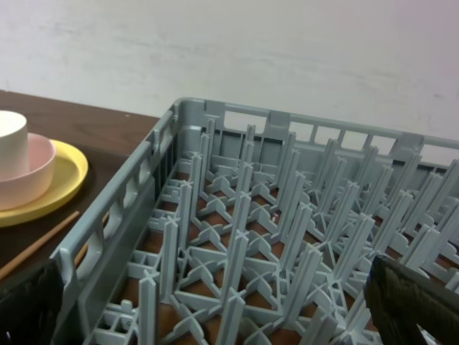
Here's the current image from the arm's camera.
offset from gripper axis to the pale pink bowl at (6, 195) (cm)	left by 21; down by 9
